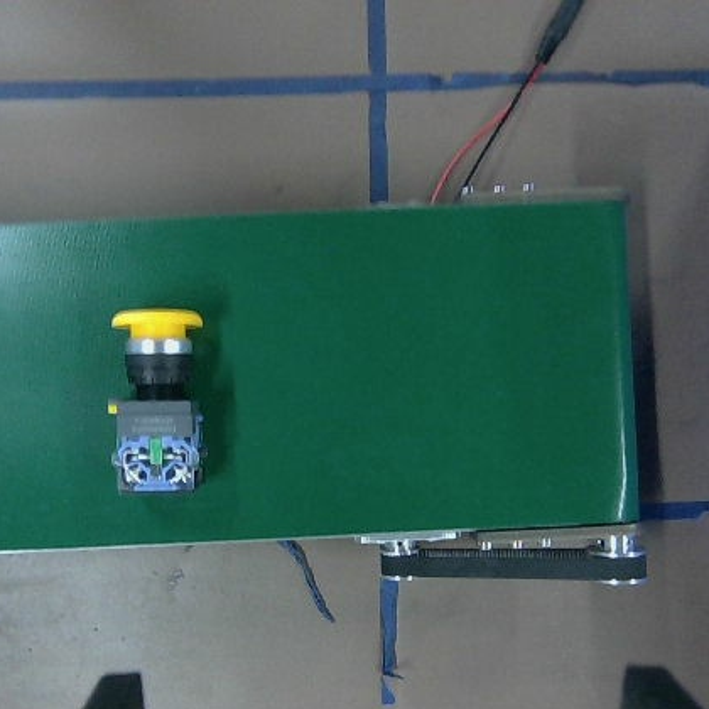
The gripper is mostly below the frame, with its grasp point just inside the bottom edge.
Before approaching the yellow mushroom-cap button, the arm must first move 3.3 inches to the left and 2.8 inches up.
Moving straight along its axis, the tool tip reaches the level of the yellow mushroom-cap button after 7.8 inches.
